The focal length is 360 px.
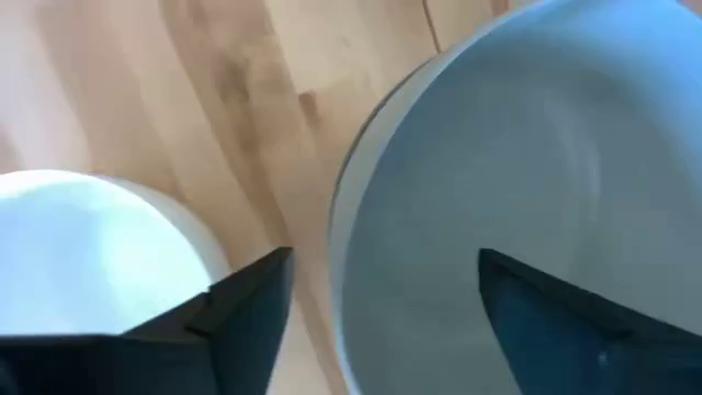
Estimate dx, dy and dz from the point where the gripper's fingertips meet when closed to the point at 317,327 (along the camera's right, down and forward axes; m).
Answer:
(-0.033, 0.061, 0.114)

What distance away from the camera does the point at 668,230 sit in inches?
6.64

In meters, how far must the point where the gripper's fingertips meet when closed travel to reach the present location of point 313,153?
0.11

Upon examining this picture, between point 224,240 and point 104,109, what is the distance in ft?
0.34

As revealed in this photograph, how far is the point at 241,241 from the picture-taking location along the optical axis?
0.22m

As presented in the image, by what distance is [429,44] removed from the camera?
0.20 metres

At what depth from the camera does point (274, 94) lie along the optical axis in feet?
0.66

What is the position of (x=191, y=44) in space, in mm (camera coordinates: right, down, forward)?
(-92, -88, 199)

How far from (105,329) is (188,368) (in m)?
0.23

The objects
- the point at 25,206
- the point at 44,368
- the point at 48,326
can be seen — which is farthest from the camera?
the point at 48,326

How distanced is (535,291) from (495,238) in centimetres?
12.2

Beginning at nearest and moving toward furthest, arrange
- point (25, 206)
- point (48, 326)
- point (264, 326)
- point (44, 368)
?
point (44, 368) < point (264, 326) < point (25, 206) < point (48, 326)

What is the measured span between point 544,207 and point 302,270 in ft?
0.47

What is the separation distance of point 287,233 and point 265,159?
46mm

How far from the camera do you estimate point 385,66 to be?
0.651ft

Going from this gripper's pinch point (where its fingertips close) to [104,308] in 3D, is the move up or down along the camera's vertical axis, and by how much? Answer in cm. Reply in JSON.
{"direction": "down", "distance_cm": 5.0}

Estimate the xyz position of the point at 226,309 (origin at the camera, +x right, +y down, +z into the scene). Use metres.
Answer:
(-0.024, 0.020, 0.066)

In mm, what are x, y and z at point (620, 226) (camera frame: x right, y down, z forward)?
(137, 13, 181)

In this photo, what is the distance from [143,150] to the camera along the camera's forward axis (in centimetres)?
20.9

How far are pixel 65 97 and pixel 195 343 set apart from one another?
0.737ft

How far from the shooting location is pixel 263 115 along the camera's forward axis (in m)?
0.20

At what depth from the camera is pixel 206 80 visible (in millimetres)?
202

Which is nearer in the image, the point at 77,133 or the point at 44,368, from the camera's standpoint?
the point at 44,368

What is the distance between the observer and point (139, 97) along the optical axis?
0.670 feet

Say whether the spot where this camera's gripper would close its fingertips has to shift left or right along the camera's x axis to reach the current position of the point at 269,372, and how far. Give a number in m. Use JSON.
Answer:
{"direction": "left", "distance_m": 0.031}

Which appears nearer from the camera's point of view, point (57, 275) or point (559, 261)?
point (559, 261)

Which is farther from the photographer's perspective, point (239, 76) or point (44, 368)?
point (239, 76)
